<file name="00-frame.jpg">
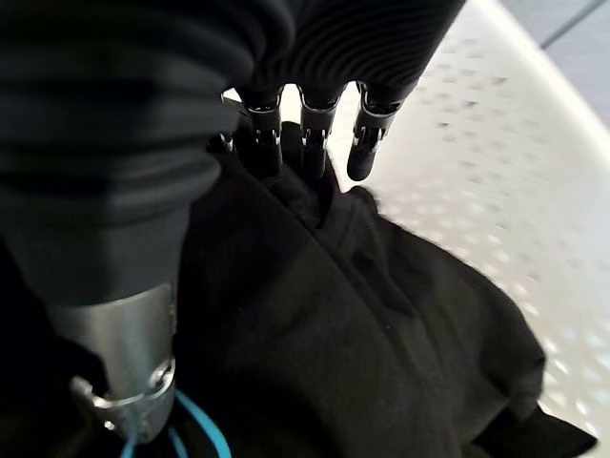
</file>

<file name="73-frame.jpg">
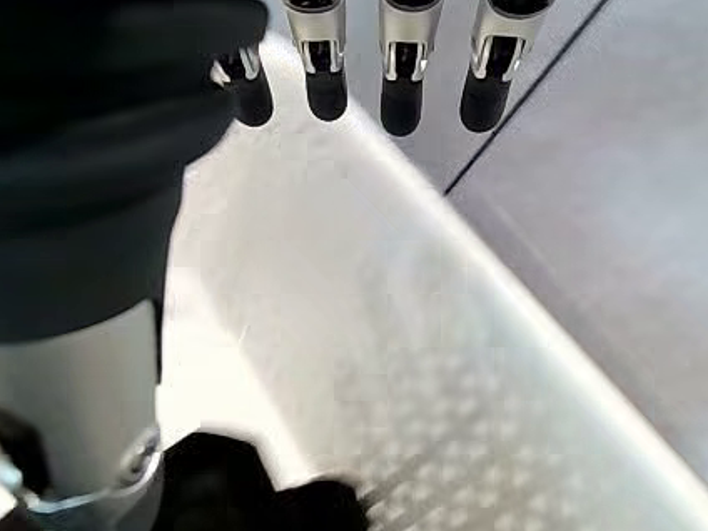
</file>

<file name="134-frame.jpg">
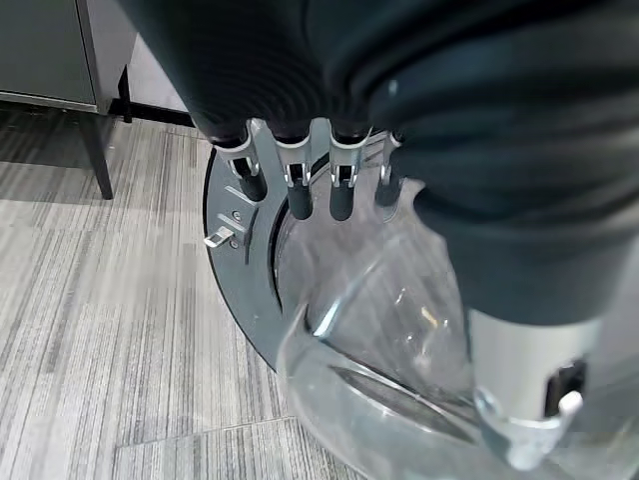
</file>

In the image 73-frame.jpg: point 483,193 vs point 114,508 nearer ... Point 114,508.
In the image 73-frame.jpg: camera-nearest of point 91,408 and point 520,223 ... Point 91,408.
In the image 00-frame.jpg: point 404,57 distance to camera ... 8.4cm.
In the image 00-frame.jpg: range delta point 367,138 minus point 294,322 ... 4.9cm.
